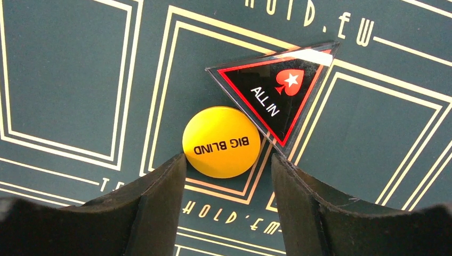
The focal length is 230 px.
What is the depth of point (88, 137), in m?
0.147
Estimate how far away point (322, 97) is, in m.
0.134
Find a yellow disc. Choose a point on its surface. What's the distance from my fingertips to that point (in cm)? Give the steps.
Where the fingertips would meet: at (227, 172), depth ~ 14.8 cm
Yellow disc: at (220, 138), depth ~ 14.0 cm
Ahead = object depth - fingertip depth = 14.0 - 14.8 = -0.8 cm
Right of the fingertips ~ -0.4 cm
Down from the fingertips ~ -2.1 cm
Straight-line distance = sqrt(ahead**2 + right**2 + down**2) = sqrt((-0.8)**2 + (-0.4)**2 + (-2.1)**2) = 2.3 cm
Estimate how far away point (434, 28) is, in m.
0.119
